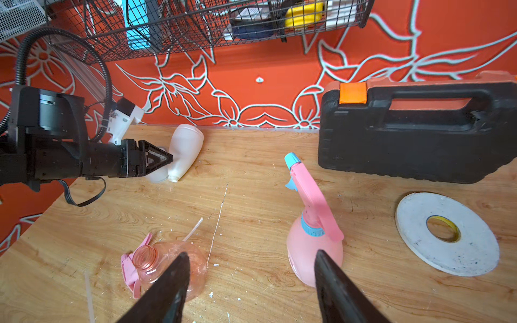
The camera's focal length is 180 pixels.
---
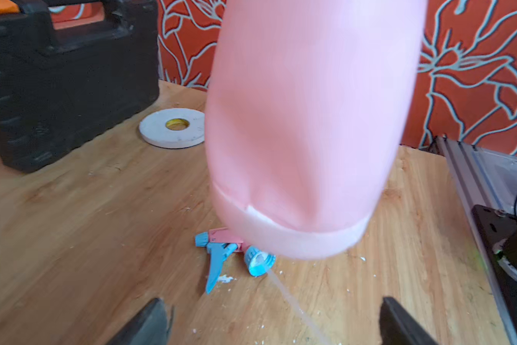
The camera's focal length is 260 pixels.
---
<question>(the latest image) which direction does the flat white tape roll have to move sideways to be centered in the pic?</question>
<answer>right</answer>
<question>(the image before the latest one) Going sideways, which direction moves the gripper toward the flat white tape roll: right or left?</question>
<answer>right</answer>
